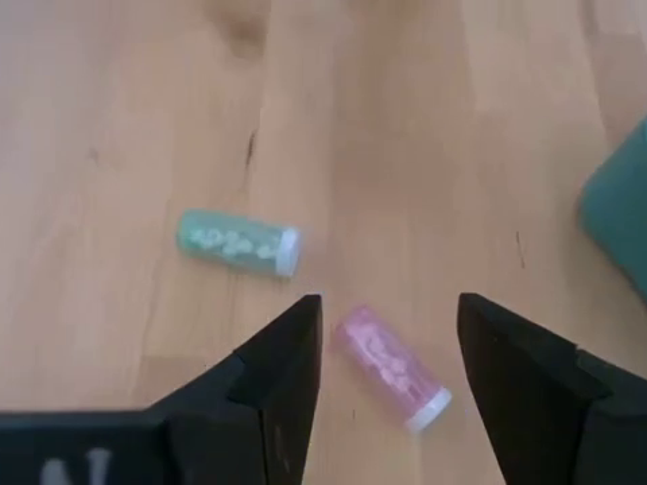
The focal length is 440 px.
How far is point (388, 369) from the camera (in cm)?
21.4
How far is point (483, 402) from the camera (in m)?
0.10
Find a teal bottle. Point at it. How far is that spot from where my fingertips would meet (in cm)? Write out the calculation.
Where the fingertips would meet: pixel (398, 316), depth ≈ 10.9 cm
Teal bottle: pixel (232, 240), depth ≈ 22.2 cm
Ahead = object depth - fingertip depth = 22.2 - 10.9 = 11.3 cm
Right of the fingertips ≈ -7.3 cm
Down from the fingertips ≈ -1.9 cm
Straight-line distance = √(ahead² + right² + down²) = √(11.3² + (-7.3)² + (-1.9)²) = 13.6 cm
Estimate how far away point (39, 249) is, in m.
0.22
